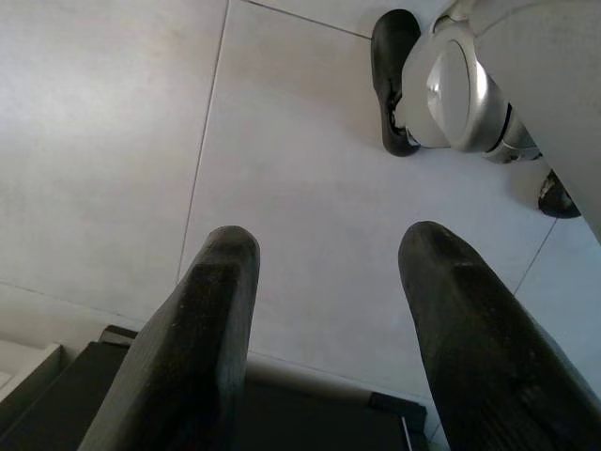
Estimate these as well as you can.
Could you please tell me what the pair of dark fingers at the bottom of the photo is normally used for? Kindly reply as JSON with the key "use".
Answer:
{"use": "gripping and holding objects"}
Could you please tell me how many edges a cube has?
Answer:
12 edges
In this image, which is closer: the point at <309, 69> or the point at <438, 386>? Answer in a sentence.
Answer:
That would be the point at <438, 386>.
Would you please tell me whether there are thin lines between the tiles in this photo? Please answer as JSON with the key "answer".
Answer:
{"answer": "yes"}
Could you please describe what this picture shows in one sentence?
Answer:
Two dark gripper fingers point out over a pale tiled floor, with a silver and white mechanical-looking object with black foot-like parts at the upper right and a dark object along the bottom.
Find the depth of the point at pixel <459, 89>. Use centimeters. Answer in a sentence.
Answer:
I'd estimate 23.3 centimetres.
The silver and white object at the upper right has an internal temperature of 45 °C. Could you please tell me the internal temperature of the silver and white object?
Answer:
45 °C
